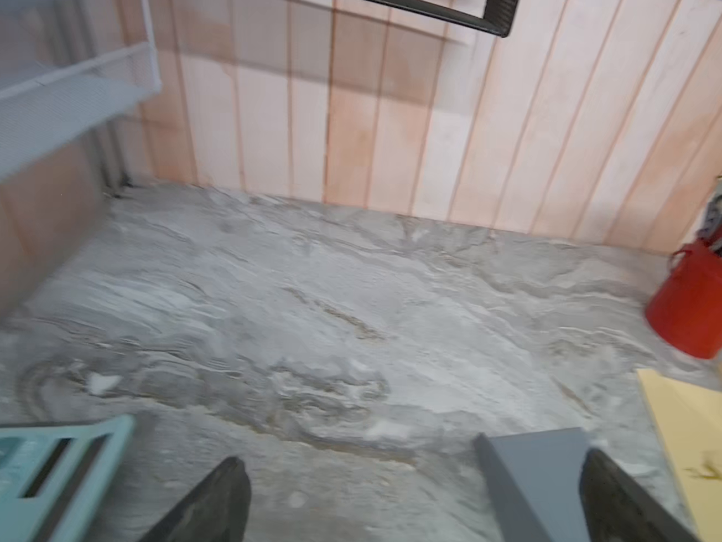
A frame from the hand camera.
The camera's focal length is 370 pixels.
fingers to the grey paper at (531, 470) forward along the gripper's axis	12.1cm
TCP vertical move in camera frame for the grey paper at (531, 470)	down
the grey paper at (531, 470) horizontal offset from tool tip	right by 8.7cm
